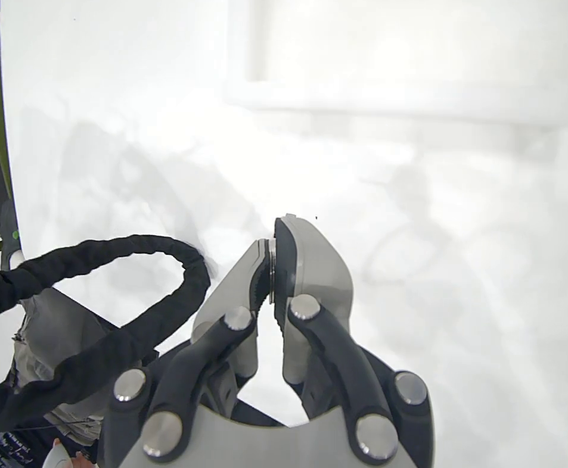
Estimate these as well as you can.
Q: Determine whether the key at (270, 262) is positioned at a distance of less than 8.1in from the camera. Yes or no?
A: yes
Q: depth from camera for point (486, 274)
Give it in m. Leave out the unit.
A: 0.245
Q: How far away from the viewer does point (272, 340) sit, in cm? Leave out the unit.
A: 36.2
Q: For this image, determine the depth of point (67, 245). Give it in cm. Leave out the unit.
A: 46.4
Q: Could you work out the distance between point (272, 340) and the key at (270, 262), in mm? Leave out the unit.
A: 275
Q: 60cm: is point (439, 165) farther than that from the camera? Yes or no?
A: no
